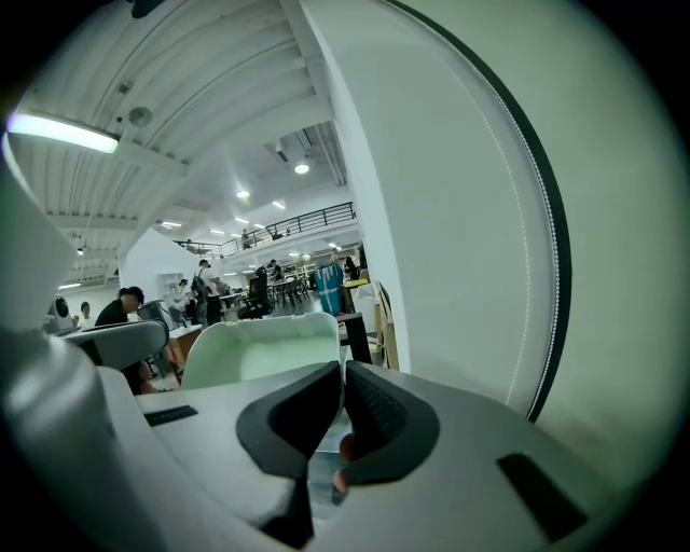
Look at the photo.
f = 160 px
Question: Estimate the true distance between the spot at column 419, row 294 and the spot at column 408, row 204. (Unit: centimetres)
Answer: Around 9.3 cm

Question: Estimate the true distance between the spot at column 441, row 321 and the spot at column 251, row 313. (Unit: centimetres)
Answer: Around 296.0 cm

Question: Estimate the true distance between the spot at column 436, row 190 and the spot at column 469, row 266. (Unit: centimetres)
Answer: Around 8.8 cm

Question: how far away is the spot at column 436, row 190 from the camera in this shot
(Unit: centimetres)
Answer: Around 14.5 cm

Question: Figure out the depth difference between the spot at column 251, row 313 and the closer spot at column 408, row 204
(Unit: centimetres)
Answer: Around 236.6 cm

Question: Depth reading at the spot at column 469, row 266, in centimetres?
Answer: Around 14.9 cm

